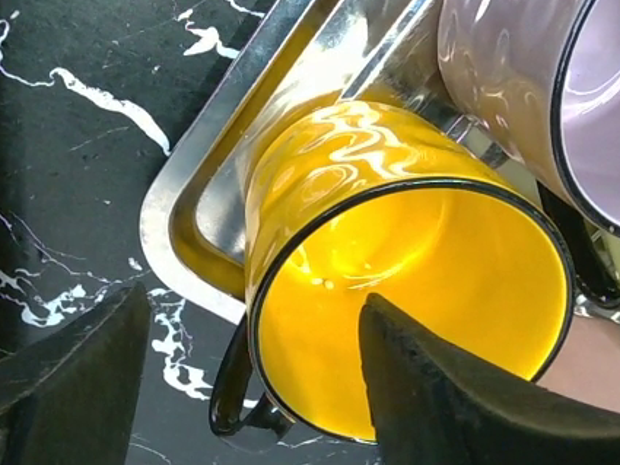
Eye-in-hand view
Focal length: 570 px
Q: Can you tell me which is farther away, the surface at (502, 112) or the surface at (3, 321)?
A: I'd go with the surface at (3, 321).
Q: Estimate the camera's range to the surface at (228, 454).
A: 289 millimetres from the camera.
Q: Can you measure the surface at (454, 129) to the surface at (559, 219)?
A: My estimate is 51 millimetres.
